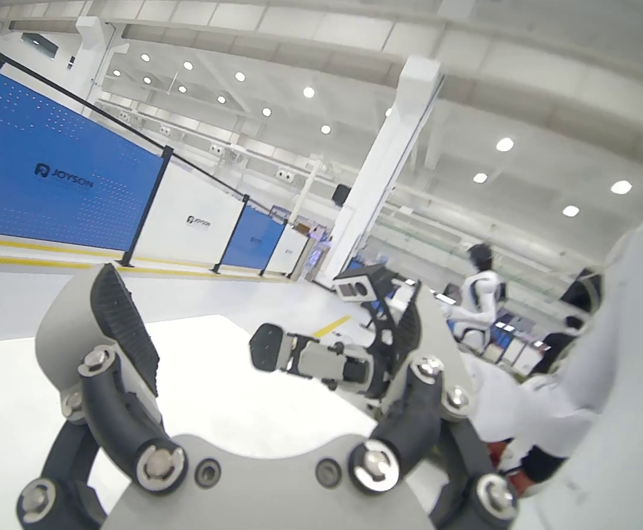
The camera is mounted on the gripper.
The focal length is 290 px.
<question>What depth does the camera see point 225,83 at in metres?</question>
<answer>8.66 m</answer>
<question>Which has more distance from the camera: point 517,94 or point 328,398?</question>
<answer>point 517,94</answer>
<question>Work out how far point 106,475 is from the camera's viewpoint. Give it in metres.</question>
<answer>0.27 m</answer>
<question>What is the depth value of point 359,89 in metres?</question>
<answer>7.40 m</answer>
<question>is point 171,358 nearer to camera compared to point 302,143</question>
<answer>yes</answer>
<question>Distance from point 106,475 to point 302,143 in metres?</question>
<answer>9.38 m</answer>
<question>Can you estimate how far point 517,94 is from point 328,398 in metres?</question>
<answer>8.31 m</answer>
